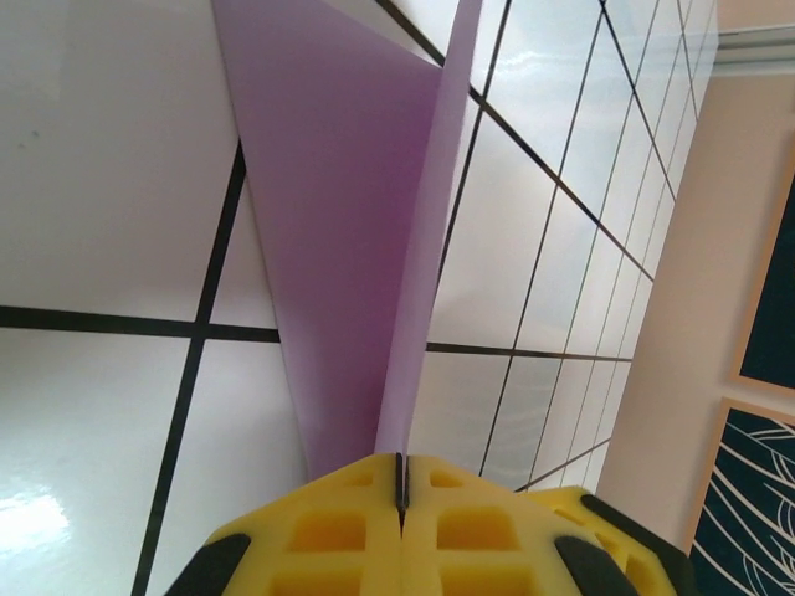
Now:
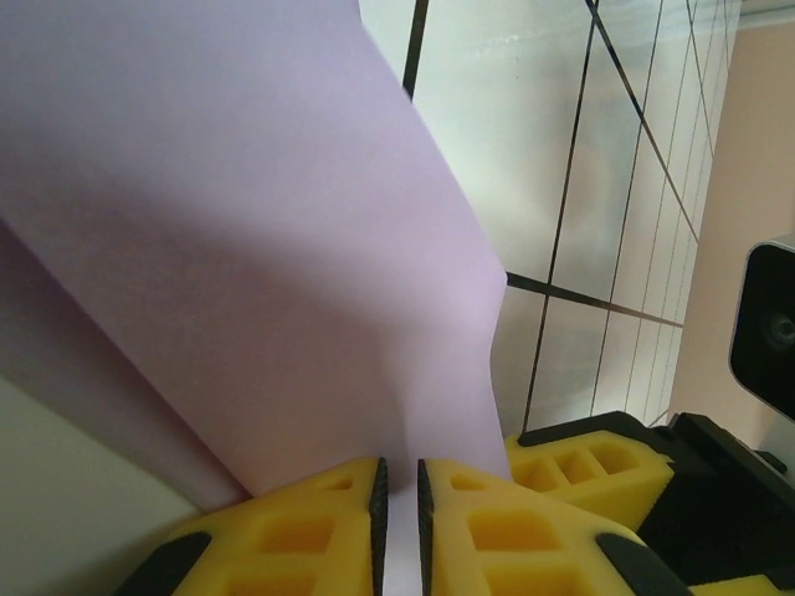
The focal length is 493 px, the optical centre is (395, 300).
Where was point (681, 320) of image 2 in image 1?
[631, 356]
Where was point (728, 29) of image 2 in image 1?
[694, 81]
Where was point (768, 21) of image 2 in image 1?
[742, 73]
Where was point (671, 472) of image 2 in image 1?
hidden
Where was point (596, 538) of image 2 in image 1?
on the gripper
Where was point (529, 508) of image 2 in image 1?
on the gripper
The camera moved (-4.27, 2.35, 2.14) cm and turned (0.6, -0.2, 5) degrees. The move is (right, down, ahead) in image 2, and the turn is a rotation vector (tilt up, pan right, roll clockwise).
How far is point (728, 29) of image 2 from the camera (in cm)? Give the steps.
Match in image 1: (694, 81)
Lens distortion: small
With the camera's turn undone = (694, 81) rotated by (-0.6, 0.2, -5) degrees = (675, 62)
Shift in x = 675 − 728 = -53 px
Pixels from centre = 675 − 395 = 280 px
Depth = (focal length × move right − pixels from centre × move ahead) ÷ shift = (493 × (-4.27) − 280 × 2.14) ÷ (-53) = (-2105.11 − 599.2) ÷ (-53) = -2704.31 ÷ (-53) = 51.0 cm
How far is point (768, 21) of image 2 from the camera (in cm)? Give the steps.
Match in image 1: (742, 73)
Lens distortion: small
With the camera's turn undone = (742, 73) rotated by (-0.6, 0.2, -5) degrees = (722, 49)
Shift in x = 722 − 768 = -46 px
Pixels from centre = 722 − 395 = 327 px
Depth = (focal length × move right − pixels from centre × move ahead) ÷ shift = (493 × (-4.27) − 327 × 2.14) ÷ (-46) = (-2105.11 − 699.78) ÷ (-46) = -2804.89 ÷ (-46) = 61.0 cm
